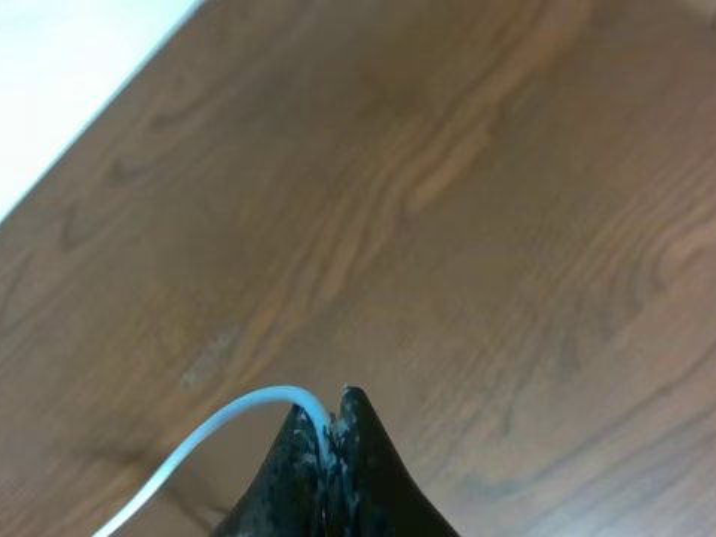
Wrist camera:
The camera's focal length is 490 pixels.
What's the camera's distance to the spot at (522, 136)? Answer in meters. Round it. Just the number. 0.43
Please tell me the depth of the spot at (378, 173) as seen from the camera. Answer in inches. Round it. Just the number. 18
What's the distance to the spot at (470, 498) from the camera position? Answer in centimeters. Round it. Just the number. 39
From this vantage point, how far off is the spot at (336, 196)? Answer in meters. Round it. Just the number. 0.46
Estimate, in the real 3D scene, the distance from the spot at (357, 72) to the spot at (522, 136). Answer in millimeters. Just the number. 169
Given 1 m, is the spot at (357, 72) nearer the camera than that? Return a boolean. true
